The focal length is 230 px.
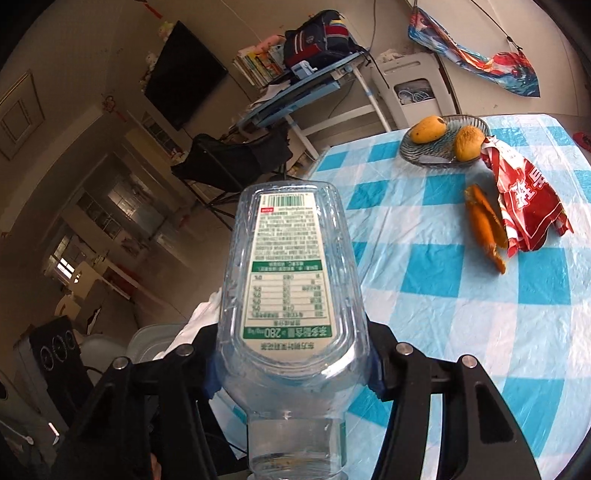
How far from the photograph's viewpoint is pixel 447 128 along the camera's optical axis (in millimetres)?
273

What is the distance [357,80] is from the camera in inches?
43.04

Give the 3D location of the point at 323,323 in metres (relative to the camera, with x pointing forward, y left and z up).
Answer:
(0.069, -0.009, -0.026)

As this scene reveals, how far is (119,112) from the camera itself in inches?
81.68

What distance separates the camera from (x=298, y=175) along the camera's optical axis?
1.577 meters

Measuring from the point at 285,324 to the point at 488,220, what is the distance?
19.0 cm

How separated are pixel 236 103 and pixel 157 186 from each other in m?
3.157

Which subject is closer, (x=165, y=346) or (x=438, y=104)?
(x=165, y=346)

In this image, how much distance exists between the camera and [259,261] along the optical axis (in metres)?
0.085

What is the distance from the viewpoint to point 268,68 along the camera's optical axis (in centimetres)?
117.0

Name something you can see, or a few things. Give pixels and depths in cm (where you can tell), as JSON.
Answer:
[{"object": "red snack wrapper", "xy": [527, 200]}, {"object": "glass dish", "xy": [426, 155]}, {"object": "orange peel", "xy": [486, 230], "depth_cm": 14.2}, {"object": "clear plastic bottle", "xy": [291, 282]}]

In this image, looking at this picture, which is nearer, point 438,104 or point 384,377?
point 384,377

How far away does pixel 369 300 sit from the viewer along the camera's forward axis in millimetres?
198

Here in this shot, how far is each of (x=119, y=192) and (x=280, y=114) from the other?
14.053ft

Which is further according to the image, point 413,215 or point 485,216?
point 413,215

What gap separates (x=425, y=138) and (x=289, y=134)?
52.24 inches

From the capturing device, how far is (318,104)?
136.3cm

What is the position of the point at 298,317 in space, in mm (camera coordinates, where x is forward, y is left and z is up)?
(70, -1, -25)
